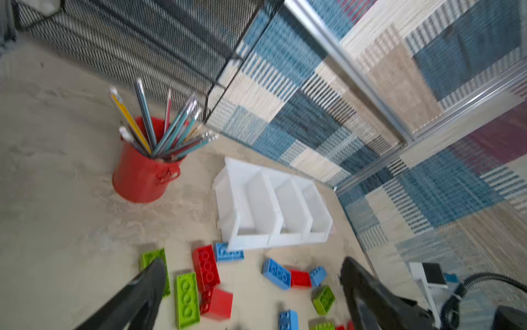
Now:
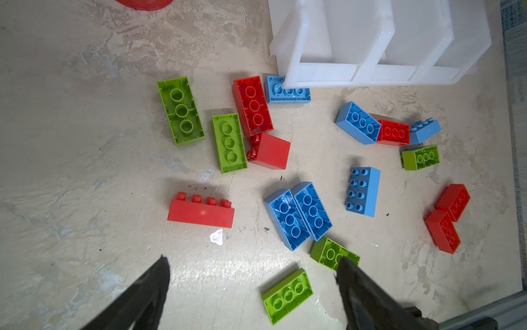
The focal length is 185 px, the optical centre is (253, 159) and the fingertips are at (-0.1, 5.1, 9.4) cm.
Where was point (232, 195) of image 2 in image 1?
out of view
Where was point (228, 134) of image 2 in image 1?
[187, 290]
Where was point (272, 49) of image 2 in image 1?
[219, 225]
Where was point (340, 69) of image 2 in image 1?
[260, 238]
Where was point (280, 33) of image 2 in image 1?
[224, 218]
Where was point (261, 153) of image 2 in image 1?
[212, 305]
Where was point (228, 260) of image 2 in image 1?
out of view
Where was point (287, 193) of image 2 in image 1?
out of view
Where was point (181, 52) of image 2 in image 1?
[159, 228]
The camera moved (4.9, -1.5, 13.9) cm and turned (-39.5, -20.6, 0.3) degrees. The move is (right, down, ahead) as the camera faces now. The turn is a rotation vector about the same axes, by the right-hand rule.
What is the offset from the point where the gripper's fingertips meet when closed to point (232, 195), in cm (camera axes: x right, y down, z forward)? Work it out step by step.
Same point in image 1: out of view, so can't triangulate
Depth by eye ≈ 22.9 cm
Right of the camera ≈ -2.5 cm
Down from the camera ≈ 4.2 cm
Offset = (right, down, depth) - fingertips = (-2.5, 4.2, 22.9) - (-0.1, 5.1, 9.4) = (-2.4, -0.9, 13.5) cm
Between the fingers? no
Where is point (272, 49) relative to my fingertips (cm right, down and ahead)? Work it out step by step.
Same point in image 1: (219, 225)
Lens distortion: small, but non-square pixels can throw off triangulation
Depth by eye ≈ 24.6 cm
Right of the camera ≈ 2.7 cm
Down from the camera ≈ -13.7 cm
Offset = (right, down, depth) - fingertips = (2.7, -13.7, 24.6) - (-0.1, 5.1, 9.4) = (2.8, -18.8, 15.2) cm
Between the fingers? no
